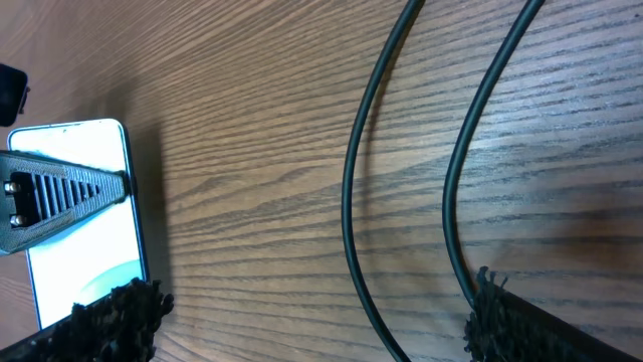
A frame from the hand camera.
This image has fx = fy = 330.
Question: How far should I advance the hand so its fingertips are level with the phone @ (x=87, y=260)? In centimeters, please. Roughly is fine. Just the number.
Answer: 12

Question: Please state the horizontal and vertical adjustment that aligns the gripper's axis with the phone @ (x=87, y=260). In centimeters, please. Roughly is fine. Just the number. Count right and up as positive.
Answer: [-17, -8]

